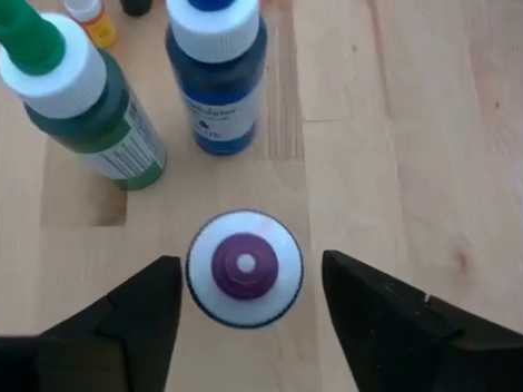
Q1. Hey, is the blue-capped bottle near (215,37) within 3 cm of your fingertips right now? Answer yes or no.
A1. no

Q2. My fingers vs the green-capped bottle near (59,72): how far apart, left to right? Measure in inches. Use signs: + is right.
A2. -2.1

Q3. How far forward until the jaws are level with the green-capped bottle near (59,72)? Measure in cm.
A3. 0.9

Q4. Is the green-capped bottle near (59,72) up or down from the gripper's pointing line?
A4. up

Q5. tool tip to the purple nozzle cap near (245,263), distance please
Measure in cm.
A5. 3.2

